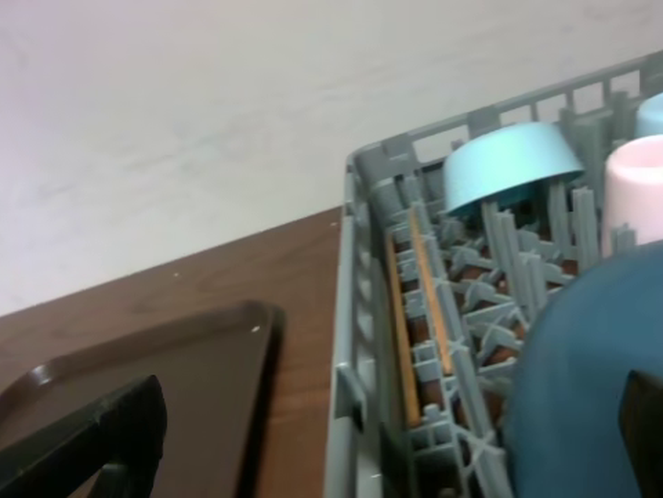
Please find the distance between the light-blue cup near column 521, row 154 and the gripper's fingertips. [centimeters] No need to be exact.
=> It's 27 cm.
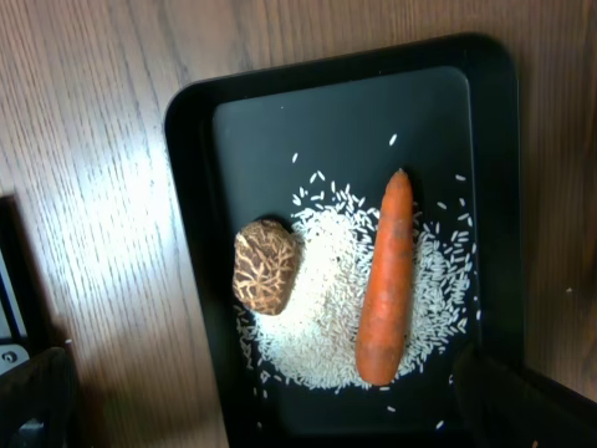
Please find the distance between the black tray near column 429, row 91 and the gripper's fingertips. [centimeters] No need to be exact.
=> It's 21 cm.
